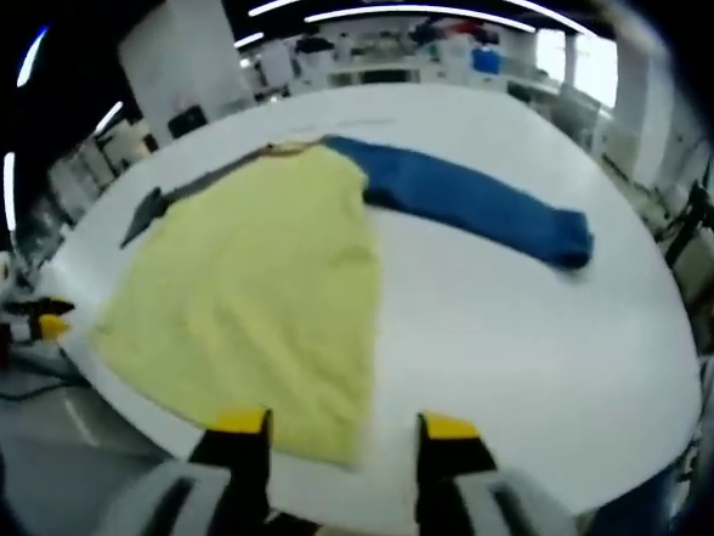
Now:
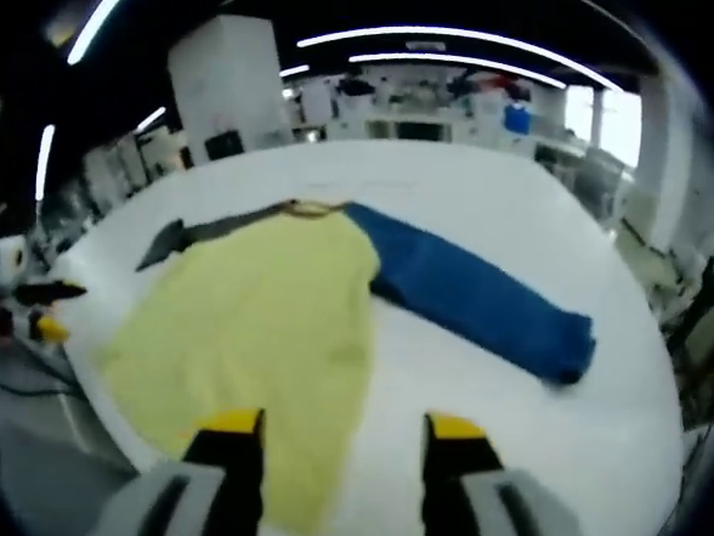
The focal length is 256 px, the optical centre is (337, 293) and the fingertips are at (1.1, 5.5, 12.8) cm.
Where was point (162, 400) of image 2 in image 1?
[165, 355]
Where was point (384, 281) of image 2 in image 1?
[376, 192]
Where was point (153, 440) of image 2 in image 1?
[163, 400]
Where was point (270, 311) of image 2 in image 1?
[264, 238]
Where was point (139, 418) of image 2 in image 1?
[144, 382]
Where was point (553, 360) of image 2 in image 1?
[556, 247]
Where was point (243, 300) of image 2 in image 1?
[234, 235]
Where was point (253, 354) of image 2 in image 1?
[253, 280]
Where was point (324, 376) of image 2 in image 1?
[331, 282]
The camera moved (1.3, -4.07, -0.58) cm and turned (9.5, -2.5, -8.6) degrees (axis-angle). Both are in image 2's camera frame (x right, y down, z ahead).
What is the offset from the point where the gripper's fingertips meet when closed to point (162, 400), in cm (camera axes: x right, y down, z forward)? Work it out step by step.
Same point in image 1: (165, 355)
Lens distortion: too large to triangulate
Depth by eye ≈ 18.9 cm
Right of the camera ≈ -17.0 cm
Down from the camera ≈ 10.3 cm
Offset = (right, down, depth) − fingertips = (-17.0, 10.3, 18.9) − (1.1, 5.5, 12.8) = (-18.1, 4.8, 6.1) cm
Between the fingers? no
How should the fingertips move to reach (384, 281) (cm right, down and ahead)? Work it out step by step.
Same point in image 1: (376, 192)
Lens distortion: too large to triangulate
Depth by eye ≈ 26.2 cm
Right of the camera = (x − centre x) × depth / focal length = (384 − 337) × 26.2 / 256 = 4.8 cm
Down from the camera = (y − centre y) × depth / focal length = (281 − 293) × 26.2 / 256 = -1.2 cm
Offset = (right, down, depth) − fingertips = (4.8, -1.2, 26.2) − (1.1, 5.5, 12.8) = (3.7, -6.7, 13.4) cm
Between the fingers? no
